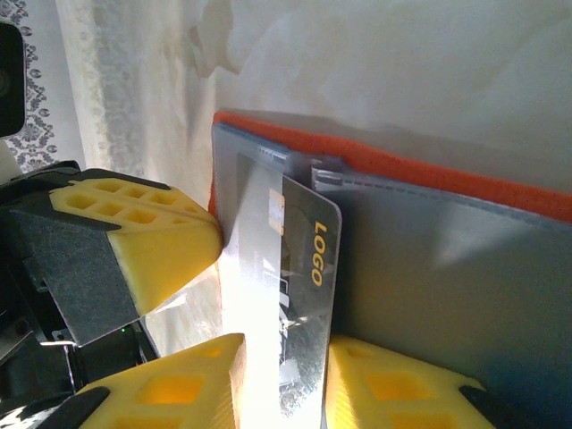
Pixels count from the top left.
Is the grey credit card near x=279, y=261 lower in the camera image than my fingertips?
no
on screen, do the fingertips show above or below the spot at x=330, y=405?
above
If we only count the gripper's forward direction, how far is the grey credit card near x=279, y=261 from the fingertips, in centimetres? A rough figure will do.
2
